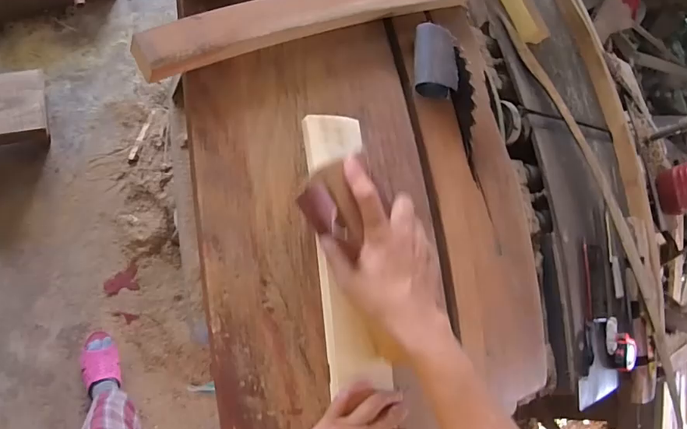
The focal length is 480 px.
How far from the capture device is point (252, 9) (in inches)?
20.05

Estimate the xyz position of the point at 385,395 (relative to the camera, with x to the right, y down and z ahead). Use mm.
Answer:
(46, 176, 447)

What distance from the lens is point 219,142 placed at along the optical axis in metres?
0.468

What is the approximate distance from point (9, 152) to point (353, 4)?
102.8cm

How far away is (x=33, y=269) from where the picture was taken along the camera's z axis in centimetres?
106.3

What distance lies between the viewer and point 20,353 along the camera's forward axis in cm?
97.4

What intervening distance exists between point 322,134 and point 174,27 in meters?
0.193

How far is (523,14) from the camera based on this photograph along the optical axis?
0.941m

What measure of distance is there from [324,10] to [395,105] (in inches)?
5.90

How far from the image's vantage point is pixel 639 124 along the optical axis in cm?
142.5

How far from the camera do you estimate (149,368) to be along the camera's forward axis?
114.6 cm

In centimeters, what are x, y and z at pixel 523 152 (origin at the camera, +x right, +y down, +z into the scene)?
(36.3, -12.4, 90.5)

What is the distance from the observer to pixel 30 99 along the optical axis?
100.7 centimetres

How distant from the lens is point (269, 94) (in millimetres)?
514

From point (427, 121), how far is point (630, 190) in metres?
0.733

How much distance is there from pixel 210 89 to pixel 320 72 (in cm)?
14.4

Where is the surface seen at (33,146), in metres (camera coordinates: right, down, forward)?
(-0.836, -0.200, 1.098)

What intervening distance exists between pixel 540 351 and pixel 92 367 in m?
1.008
